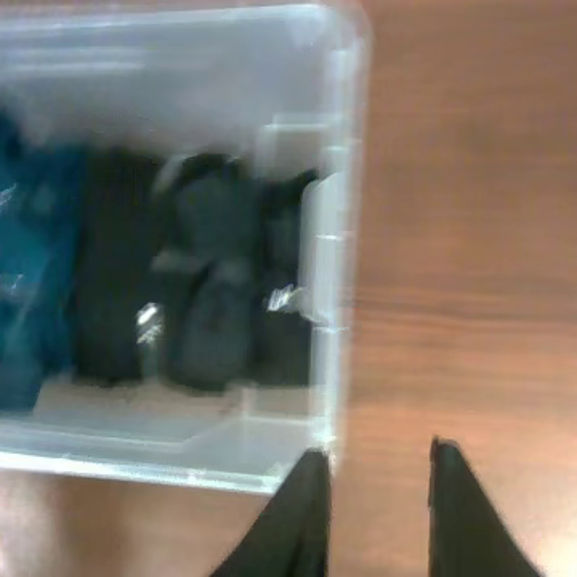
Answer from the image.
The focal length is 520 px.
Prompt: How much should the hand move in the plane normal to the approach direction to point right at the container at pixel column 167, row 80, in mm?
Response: Shift 141 millimetres to the left and 51 millimetres up.

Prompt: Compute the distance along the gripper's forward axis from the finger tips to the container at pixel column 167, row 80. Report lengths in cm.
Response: It's 33.3 centimetres.

